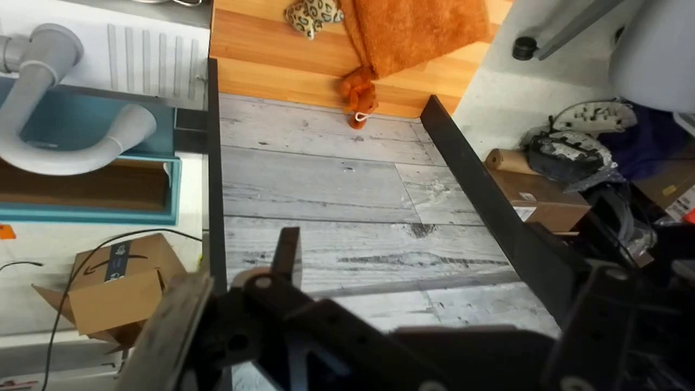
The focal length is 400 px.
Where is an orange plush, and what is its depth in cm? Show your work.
Position in the image: (358, 90)
Endpoints: (354, 71), (364, 124)
Size in pixels = sqrt((364 - 354)^2 + (124 - 71)^2) = 54 px
True size: about 7.4 cm
Distance = focal length * true size / size in pixels = 400 * 7.4 / 54 = 54.8 cm
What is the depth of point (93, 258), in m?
0.783
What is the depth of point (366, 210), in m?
0.467
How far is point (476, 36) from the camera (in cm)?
54.1
